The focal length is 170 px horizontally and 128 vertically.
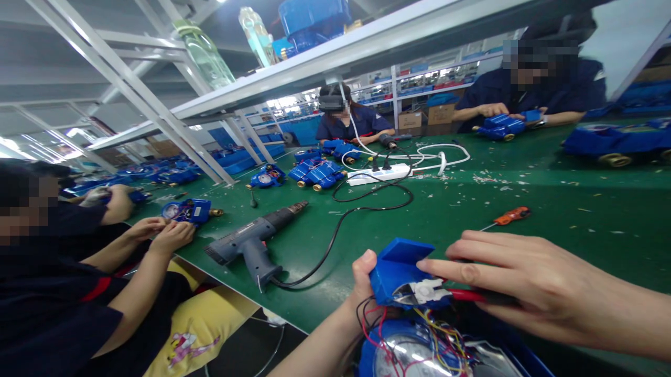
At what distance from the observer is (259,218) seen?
1.445 feet

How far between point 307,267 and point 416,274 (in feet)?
0.813

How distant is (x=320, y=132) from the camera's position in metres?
1.309

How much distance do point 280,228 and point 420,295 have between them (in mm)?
403

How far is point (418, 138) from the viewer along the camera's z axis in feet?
3.285

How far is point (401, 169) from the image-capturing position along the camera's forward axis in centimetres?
62.0

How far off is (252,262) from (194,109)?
2.473ft

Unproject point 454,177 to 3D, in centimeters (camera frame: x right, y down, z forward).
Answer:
(37.4, -5.3, 54.1)

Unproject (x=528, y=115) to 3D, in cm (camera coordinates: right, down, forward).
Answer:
(79.0, -41.7, 69.7)

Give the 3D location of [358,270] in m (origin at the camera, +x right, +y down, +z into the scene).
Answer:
(0.020, 0.106, 0.166)

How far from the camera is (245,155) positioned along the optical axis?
1.409 m

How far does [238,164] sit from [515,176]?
1448 mm

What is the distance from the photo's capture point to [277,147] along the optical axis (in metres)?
1.412

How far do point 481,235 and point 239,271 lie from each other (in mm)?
461

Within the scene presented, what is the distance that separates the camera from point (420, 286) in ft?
0.452

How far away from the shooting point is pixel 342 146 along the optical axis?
0.874 m

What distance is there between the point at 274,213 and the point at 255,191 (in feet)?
1.301

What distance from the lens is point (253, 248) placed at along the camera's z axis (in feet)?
1.242
